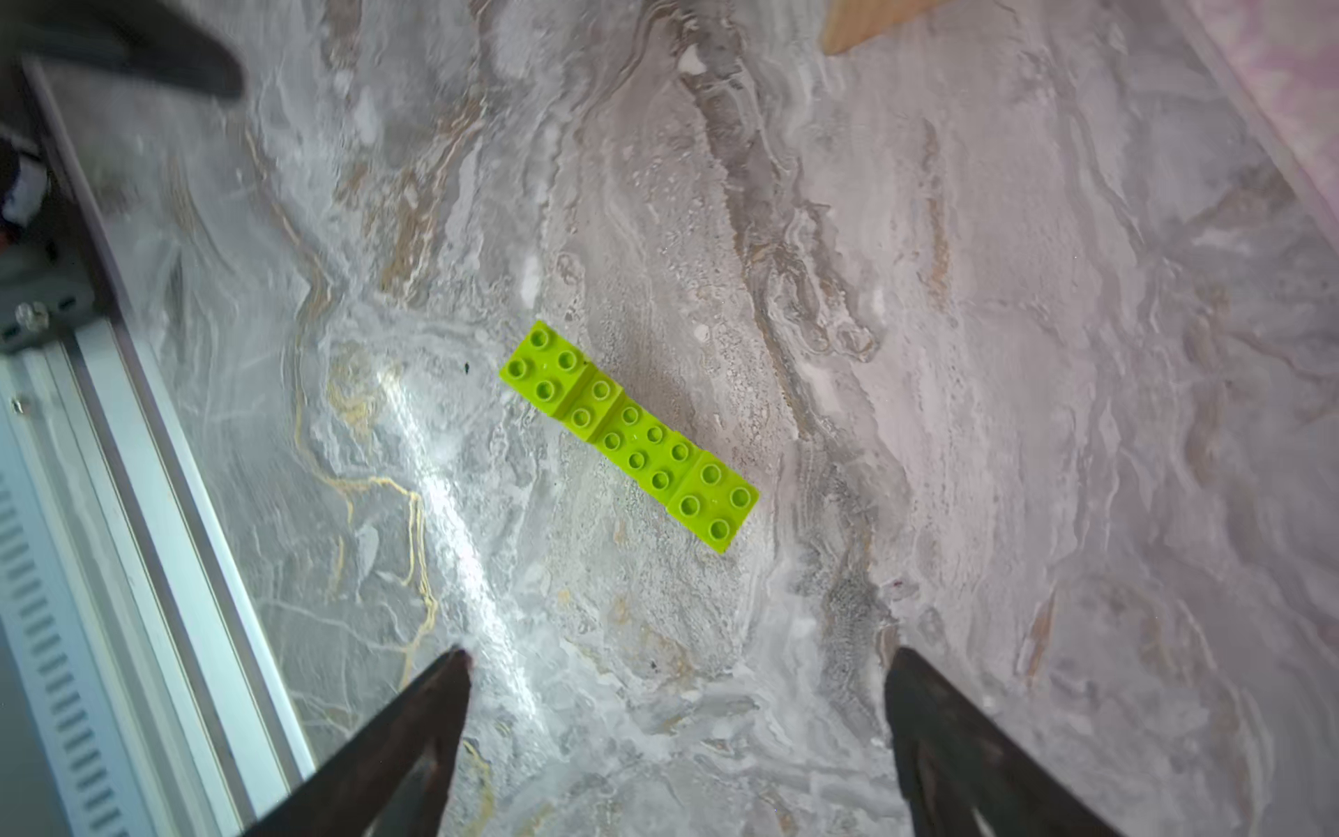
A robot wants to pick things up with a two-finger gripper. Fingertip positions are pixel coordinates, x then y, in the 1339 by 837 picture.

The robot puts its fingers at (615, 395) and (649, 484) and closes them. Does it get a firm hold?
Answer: No

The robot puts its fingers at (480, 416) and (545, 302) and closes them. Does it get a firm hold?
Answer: No

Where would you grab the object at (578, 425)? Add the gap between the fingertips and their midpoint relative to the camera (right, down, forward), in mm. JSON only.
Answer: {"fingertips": [[605, 481], [661, 400]], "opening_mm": 52, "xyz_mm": [-20, 16, 259]}

